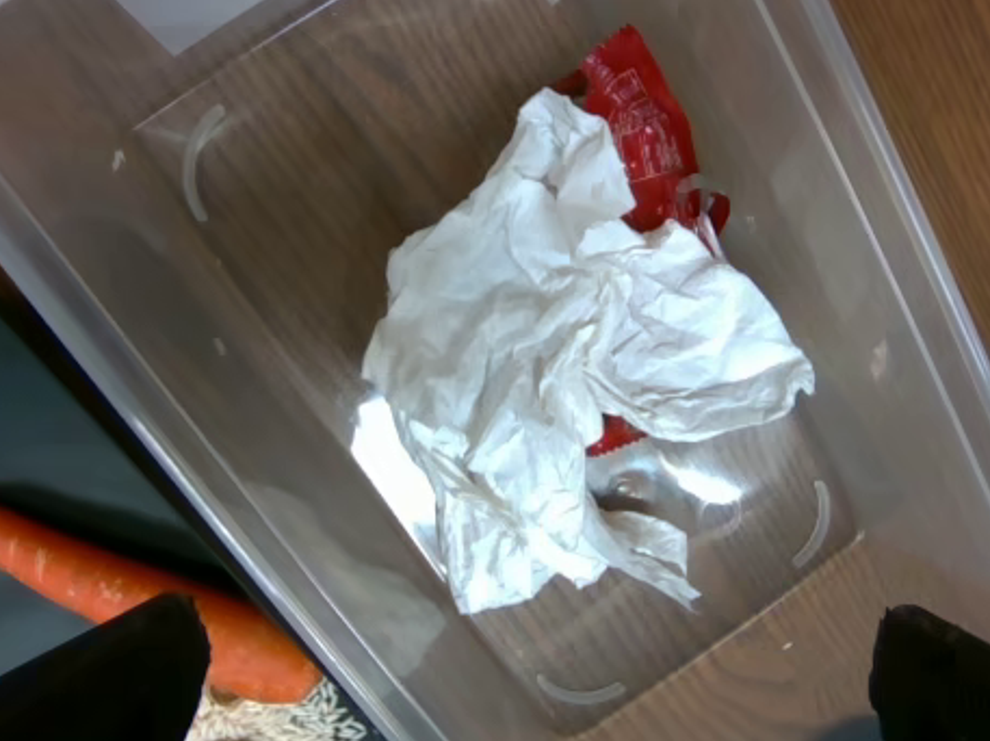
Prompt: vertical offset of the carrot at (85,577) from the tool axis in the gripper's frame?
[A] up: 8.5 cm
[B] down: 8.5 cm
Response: B

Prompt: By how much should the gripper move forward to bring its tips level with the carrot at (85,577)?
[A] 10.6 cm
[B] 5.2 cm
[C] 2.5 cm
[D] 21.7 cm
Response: A

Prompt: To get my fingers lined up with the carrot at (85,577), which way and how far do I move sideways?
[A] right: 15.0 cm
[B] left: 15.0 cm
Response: B

